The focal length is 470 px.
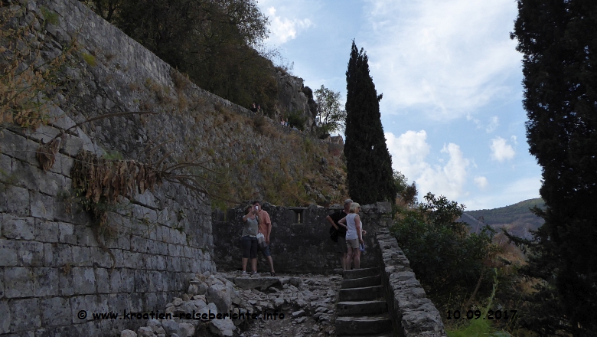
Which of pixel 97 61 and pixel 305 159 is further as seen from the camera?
pixel 305 159

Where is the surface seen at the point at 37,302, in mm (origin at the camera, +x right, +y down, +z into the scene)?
(-2200, 1130, 3912)

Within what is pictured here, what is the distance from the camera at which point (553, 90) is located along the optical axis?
215 inches

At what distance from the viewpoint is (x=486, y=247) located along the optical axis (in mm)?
9193

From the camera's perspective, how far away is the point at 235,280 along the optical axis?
905 cm

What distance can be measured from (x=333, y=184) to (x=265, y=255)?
52.8 feet

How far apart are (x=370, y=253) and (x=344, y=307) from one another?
5253mm

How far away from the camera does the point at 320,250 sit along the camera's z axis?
1226 centimetres

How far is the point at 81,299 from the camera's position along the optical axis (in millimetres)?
4499

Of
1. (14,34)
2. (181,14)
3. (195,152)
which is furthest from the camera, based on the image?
(181,14)

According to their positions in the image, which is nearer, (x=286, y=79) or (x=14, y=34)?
(x=14, y=34)

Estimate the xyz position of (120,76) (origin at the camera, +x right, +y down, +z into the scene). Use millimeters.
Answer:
(-4341, -2231, 11368)

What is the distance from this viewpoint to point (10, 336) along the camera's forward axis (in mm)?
3562

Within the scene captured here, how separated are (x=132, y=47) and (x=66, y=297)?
972cm

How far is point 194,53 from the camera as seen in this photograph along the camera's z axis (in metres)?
19.8

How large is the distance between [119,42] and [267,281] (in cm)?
722

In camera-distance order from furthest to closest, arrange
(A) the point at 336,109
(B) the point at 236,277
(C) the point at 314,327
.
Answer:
(A) the point at 336,109, (B) the point at 236,277, (C) the point at 314,327

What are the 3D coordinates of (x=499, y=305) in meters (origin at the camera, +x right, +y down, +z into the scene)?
(2.78, 1.90, 6.49)

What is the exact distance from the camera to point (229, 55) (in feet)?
70.8

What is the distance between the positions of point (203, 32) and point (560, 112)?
57.7 ft

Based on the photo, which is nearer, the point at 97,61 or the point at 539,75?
the point at 539,75

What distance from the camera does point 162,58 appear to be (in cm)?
1858

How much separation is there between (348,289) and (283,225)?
471 centimetres
